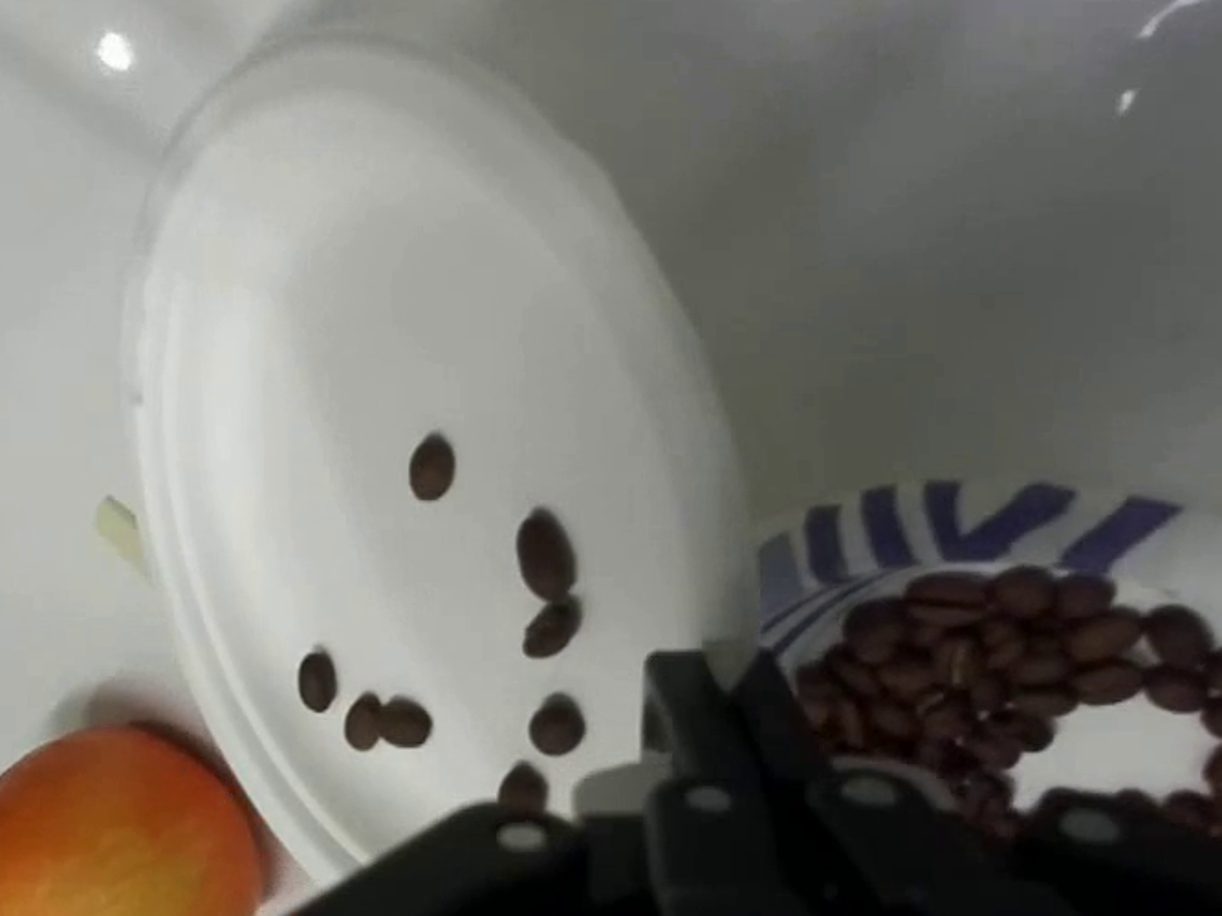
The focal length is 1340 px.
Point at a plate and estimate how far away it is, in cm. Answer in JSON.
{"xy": [396, 336], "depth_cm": 20.3}
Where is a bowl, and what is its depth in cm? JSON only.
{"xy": [1118, 750], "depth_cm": 20.3}
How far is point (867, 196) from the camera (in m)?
0.20
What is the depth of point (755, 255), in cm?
20.8
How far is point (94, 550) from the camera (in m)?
0.33
